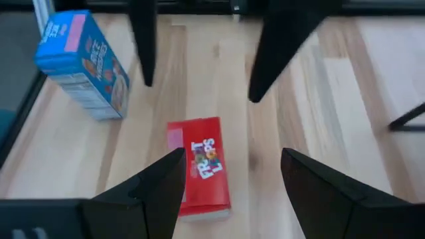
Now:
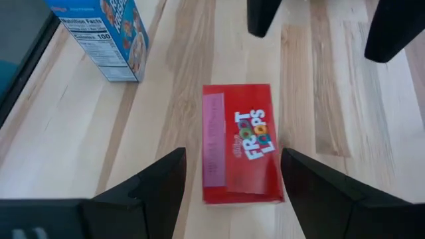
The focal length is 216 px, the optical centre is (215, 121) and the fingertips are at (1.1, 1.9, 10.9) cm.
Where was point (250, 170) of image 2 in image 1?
[203, 187]
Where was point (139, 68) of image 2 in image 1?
[121, 105]
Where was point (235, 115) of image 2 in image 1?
[191, 145]
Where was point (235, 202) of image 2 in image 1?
[194, 213]
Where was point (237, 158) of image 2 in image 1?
[193, 178]
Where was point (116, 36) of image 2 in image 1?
[98, 84]
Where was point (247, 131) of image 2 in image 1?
[201, 156]
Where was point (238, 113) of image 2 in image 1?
[193, 143]
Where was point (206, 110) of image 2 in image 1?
[169, 142]
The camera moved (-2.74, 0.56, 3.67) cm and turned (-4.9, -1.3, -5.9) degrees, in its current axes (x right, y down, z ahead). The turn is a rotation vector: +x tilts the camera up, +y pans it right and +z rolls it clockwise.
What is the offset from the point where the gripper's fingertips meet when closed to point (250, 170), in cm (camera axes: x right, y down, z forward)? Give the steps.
Same point in image 1: (203, 187)
Lens distortion: small
Without the rotation = (203, 187) rotated by (4.9, 1.3, 5.9) degrees = (202, 166)
Parallax in x = 202 - 250 = -48 px
Pixels from centre = 202 - 215 = -13 px
Depth = (focal length * move right - pixels from centre * move ahead) / parallax = (216 * (-2.74) - (-13) * 3.67) / (-48) = (-591.84 - (-47.71)) / (-48) = -544.13 / (-48) = 11.3 cm
Right of the camera = (x - centre x) * depth / focal length = (250 - 215) * 11.3 / 216 = 1.8 cm
Down from the camera = (y - centre y) * depth / focal length = (170 - 121) * 11.3 / 216 = 2.6 cm
From the fingertips = (right, down, depth) - fingertips = (1.8, 2.6, 11.3) - (1.1, 1.9, 10.9) = (0.7, 0.7, 0.4) cm
Between the fingers? yes
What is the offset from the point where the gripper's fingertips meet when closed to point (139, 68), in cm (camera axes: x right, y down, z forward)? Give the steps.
Same point in image 1: (121, 105)
Lens distortion: small
Without the rotation = (121, 105) rotated by (4.9, 1.3, 5.9) degrees = (129, 77)
Parallax in x = 129 - 139 = -10 px
Pixels from centre = 129 - 215 = -86 px
Depth = (focal length * move right - pixels from centre * move ahead) / parallax = (216 * (-2.74) - (-86) * 3.67) / (-10) = (-591.84 - (-315.62)) / (-10) = -276.22 / (-10) = 27.6 cm
Right of the camera: about -9.9 cm
Down from the camera: about -6.8 cm
From the fingertips = (right, down, depth) - fingertips = (-9.9, -6.8, 27.6) - (1.1, 1.9, 10.9) = (-11.0, -8.7, 16.7) cm
Between the fingers? no
